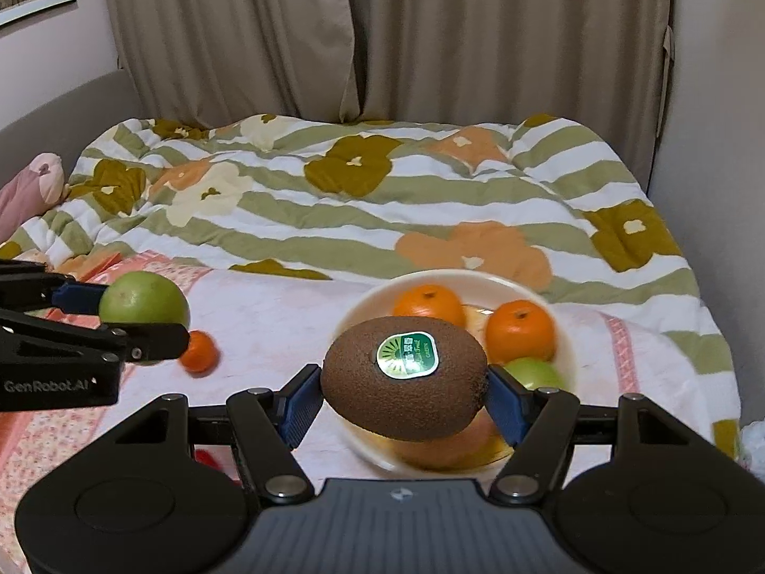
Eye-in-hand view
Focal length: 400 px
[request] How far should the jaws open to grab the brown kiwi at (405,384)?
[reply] 5.5 cm
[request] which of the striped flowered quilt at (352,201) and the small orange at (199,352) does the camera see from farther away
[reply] The striped flowered quilt
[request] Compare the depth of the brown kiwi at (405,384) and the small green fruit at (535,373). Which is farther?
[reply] The small green fruit
